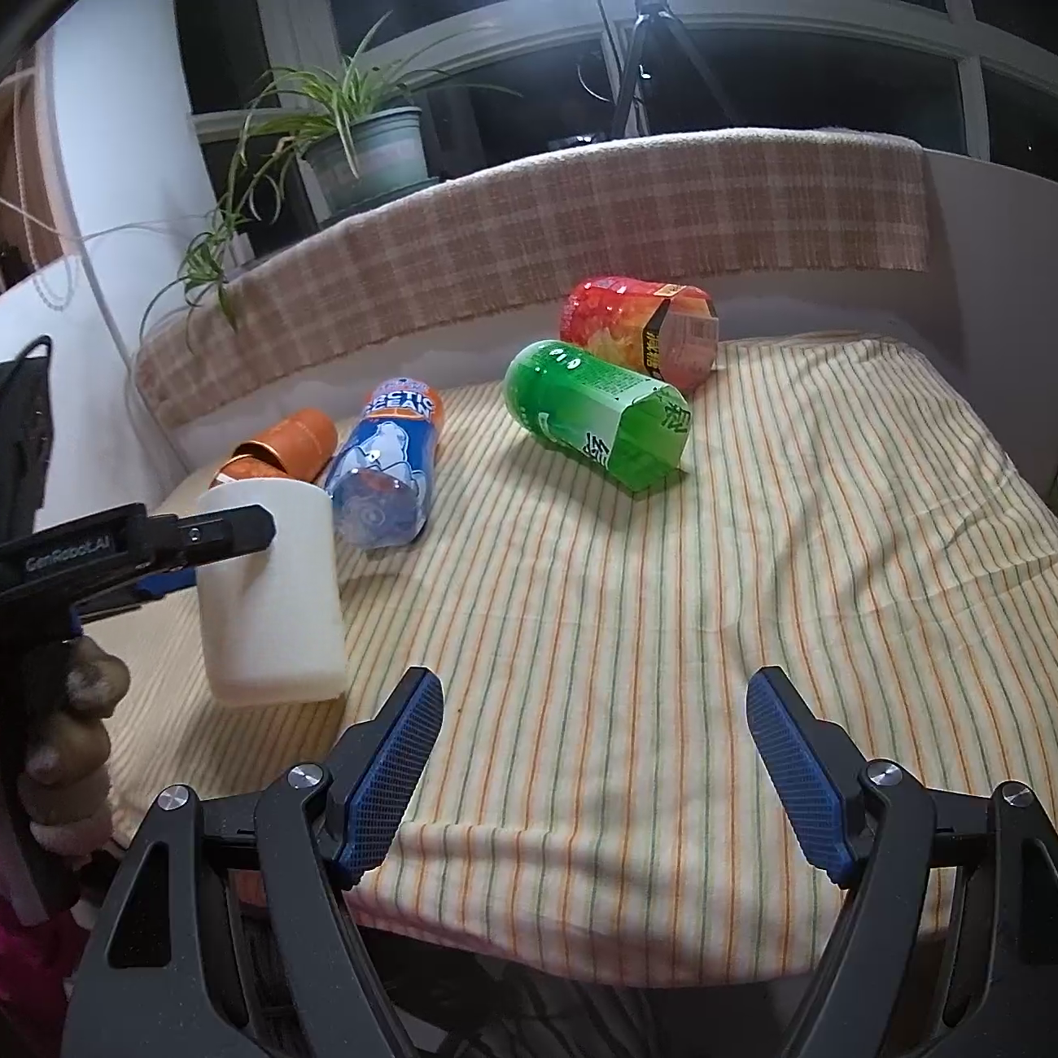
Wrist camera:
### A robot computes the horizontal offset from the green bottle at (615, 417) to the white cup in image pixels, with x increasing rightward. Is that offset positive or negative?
negative

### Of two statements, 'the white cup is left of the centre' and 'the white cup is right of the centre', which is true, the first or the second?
the first

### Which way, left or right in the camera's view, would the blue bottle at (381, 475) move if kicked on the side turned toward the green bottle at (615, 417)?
left

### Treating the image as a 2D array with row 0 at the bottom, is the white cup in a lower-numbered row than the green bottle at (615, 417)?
yes

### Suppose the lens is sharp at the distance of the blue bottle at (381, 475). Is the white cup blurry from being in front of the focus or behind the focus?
in front of the focus

